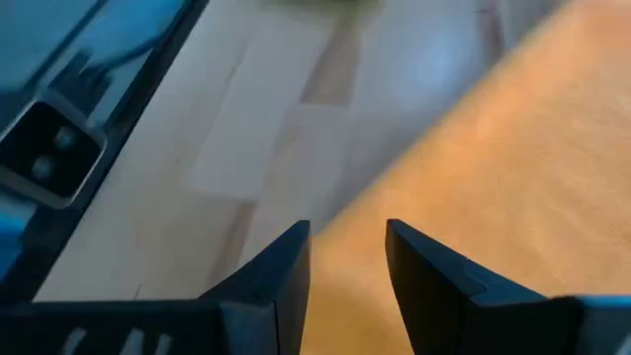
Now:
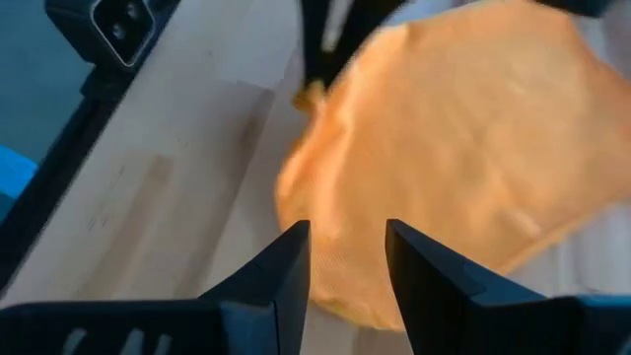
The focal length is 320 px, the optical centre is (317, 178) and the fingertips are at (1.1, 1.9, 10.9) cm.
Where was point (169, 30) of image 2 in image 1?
[126, 148]
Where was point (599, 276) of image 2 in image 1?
out of view
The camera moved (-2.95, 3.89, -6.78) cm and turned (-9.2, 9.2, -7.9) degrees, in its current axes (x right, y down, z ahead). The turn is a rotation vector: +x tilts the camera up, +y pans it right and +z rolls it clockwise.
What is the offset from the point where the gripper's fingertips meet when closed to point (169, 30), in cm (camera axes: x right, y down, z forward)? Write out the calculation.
In image 1: (126, 148)
Lens distortion: small
Corrected for the turn = (126, 148) rotated by (9.2, -9.2, 7.9) degrees = (50, 53)
Disparity in x = 50 − 169 = -119 px
Pixels from centre = 50 − 317 = -267 px
Depth = (focal length × move right − pixels from centre × move ahead) ÷ disparity = (320 × (-2.95) − (-267) × (-6.78)) ÷ (-119) = (-944 − 1810.26) ÷ (-119) = -2754.26 ÷ (-119) = 23.1 cm
Right of the camera ≈ -10.8 cm
Down from the camera ≈ -10.8 cm
From the fingertips = (right, down, depth) − fingertips = (-10.8, -10.8, 23.1) − (1.1, 1.9, 10.9) = (-11.9, -12.7, 12.2) cm
If I closed now, would that point be between the fingertips? no
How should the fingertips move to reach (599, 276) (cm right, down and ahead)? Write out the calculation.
In image 1: out of view, so can't triangulate
Depth by eye ≈ 21.6 cm
Right of the camera ≈ 19.3 cm
Down from the camera ≈ 6.7 cm
From the fingertips = (right, down, depth) − fingertips = (19.3, 6.7, 21.6) − (1.1, 1.9, 10.9) = (18.2, 4.8, 10.7) cm
If I closed now, would that point be between the fingertips? no
